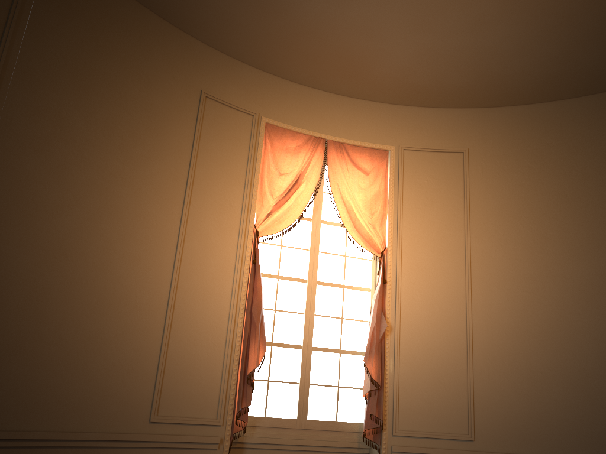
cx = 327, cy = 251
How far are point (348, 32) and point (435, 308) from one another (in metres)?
2.58

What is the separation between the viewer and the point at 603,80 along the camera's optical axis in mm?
4930

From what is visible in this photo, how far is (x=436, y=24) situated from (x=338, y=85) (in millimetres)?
1211

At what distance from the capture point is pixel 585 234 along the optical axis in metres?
4.79

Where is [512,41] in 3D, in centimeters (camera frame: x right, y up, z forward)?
(159, 181, 452)

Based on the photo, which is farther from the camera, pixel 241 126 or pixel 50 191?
pixel 241 126

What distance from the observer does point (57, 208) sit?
356 centimetres

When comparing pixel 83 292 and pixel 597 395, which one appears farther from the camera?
pixel 597 395

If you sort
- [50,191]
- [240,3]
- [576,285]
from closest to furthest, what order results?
[50,191] < [240,3] < [576,285]

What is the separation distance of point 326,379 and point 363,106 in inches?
109

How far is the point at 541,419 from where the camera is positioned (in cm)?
446

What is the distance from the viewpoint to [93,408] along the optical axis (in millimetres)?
3570

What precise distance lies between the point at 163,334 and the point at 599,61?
14.5ft

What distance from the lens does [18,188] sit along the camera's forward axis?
3.35 metres

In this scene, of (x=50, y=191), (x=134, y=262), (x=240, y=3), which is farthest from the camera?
(x=240, y=3)

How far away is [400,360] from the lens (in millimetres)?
4729

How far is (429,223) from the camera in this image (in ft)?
16.9

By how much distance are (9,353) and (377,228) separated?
3187mm

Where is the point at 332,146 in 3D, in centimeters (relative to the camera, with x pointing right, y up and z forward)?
(6, 104, 522)

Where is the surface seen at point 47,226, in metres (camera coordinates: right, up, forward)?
(-1.86, 0.17, 3.49)

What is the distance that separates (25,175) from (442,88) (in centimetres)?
376

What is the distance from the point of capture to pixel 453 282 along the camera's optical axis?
4948mm

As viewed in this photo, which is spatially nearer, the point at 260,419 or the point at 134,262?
the point at 134,262
